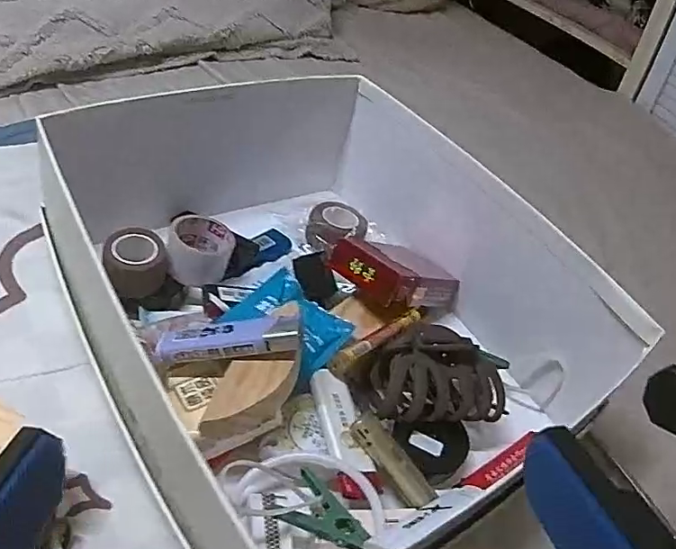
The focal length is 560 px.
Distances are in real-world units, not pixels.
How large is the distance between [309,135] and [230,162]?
0.071m

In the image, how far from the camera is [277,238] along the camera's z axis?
0.421 m

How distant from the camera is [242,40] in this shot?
0.718 meters

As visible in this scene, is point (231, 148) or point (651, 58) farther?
point (651, 58)

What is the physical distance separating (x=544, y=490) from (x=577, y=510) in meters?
0.015

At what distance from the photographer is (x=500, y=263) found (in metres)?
0.372

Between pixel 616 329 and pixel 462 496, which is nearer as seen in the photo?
pixel 462 496

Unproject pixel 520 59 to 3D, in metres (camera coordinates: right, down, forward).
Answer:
(0.384, -0.439, 1.038)

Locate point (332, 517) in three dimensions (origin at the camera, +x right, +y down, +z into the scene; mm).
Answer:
(-1, 118, 251)

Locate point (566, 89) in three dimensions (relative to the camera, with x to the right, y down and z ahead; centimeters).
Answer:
(44.6, -35.2, 96.0)

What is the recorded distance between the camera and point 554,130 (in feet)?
2.615

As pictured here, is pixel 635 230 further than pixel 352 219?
Yes

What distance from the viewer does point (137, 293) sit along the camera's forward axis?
1.085 ft

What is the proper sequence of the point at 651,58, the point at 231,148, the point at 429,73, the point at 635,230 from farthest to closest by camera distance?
the point at 651,58 > the point at 429,73 > the point at 635,230 > the point at 231,148

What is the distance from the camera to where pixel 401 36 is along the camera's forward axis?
956mm

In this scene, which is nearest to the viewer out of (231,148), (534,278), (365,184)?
(534,278)

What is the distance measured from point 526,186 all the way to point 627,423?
0.337 m

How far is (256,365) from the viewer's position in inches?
10.79

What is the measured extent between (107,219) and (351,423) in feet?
0.749

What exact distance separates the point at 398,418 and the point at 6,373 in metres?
0.235

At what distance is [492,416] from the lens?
321 mm

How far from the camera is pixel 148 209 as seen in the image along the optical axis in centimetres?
39.3

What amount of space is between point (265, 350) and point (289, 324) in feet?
0.058
